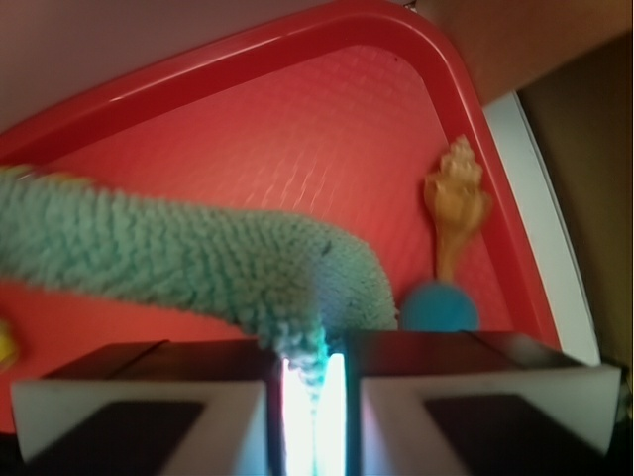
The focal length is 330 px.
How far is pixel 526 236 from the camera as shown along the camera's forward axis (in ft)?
0.590

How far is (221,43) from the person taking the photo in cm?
17.0

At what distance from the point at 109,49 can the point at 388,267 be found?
18.5cm

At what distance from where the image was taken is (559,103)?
17.6 cm

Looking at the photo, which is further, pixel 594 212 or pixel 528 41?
pixel 594 212

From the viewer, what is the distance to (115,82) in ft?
0.543

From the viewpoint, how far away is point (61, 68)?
145mm

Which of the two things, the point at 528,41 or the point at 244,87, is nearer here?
the point at 528,41

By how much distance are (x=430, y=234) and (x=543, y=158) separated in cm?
9.5

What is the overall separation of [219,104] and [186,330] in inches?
5.04

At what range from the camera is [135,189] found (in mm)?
177

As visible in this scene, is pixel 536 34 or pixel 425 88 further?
pixel 425 88

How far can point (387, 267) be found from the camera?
193 mm

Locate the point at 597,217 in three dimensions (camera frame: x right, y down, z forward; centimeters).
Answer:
(18.0, -1.5, 18.3)

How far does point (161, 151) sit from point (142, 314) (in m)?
0.092

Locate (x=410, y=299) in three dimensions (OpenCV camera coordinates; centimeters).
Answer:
(5.8, 3.0, 17.1)

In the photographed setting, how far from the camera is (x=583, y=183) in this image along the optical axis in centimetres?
18.3

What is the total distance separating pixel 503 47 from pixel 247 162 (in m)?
0.143

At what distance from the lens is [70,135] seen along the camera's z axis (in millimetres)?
167

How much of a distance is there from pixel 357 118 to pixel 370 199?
0.048m

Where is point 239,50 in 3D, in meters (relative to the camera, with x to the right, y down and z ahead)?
(-0.033, -0.103, 0.171)
